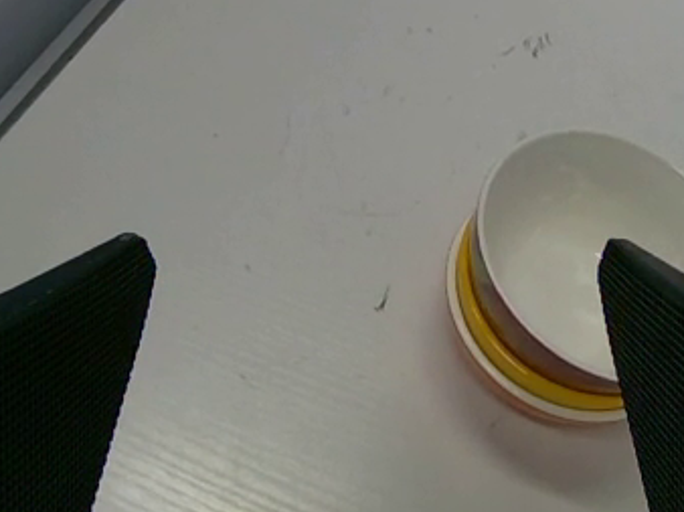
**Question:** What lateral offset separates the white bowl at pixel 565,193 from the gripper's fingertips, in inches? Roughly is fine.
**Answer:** Right by 3 in

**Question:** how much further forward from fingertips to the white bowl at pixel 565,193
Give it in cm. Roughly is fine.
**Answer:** About 14 cm

